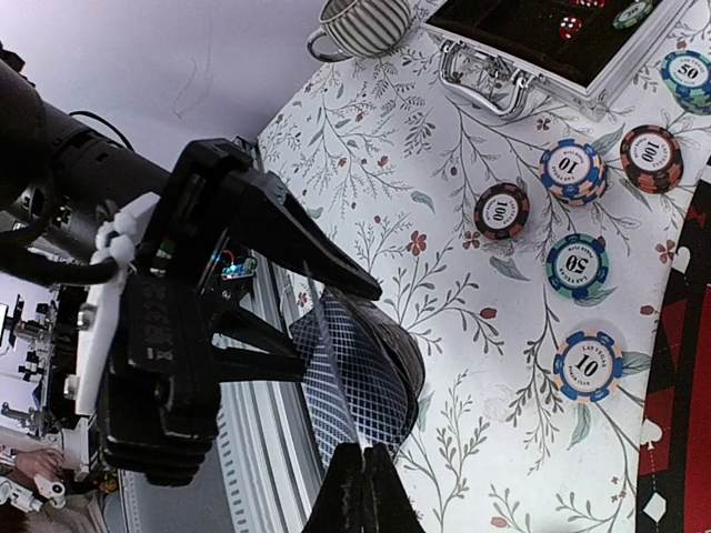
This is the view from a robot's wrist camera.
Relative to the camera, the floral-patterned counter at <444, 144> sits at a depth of 29.7 cm.
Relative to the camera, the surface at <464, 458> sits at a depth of 20.8 cm.
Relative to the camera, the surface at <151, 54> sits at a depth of 45.1 cm.
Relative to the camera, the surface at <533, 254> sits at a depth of 22.2 cm.
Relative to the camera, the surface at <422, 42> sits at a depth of 36.1 cm.
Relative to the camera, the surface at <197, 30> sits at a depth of 44.8 cm.
